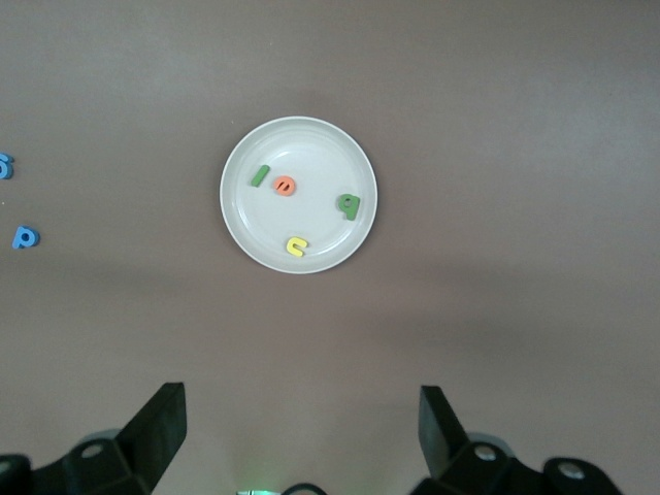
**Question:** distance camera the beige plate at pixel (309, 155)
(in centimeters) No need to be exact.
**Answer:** 51

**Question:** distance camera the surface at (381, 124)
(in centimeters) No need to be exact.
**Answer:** 51

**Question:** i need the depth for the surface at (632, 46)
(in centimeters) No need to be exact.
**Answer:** 49

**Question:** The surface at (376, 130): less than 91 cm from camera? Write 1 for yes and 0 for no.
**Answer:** 1

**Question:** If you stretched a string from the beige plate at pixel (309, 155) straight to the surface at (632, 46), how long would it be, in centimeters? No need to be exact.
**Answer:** 42

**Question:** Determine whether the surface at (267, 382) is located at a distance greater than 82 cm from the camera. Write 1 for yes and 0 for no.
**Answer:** 0

